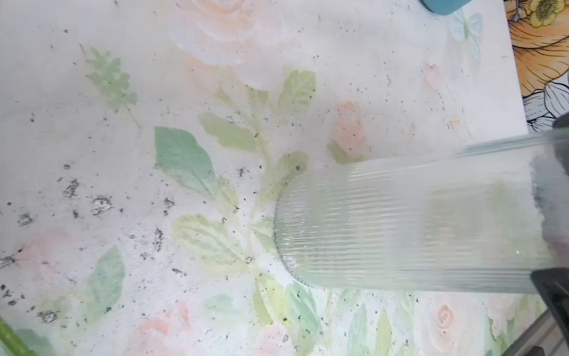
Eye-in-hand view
Question: Tell me the distance from the camera to the spot at pixel (470, 320). Report lengths in millimeters. Just the number.
Answer: 410

Question: Tell me the distance from the camera to the spot at pixel (21, 142). Report lengths in millimeters. Just the number.
Answer: 187

Question: Tell me the distance from the camera to the spot at pixel (500, 266). Report lengths in millimeters. Just the number.
Answer: 150

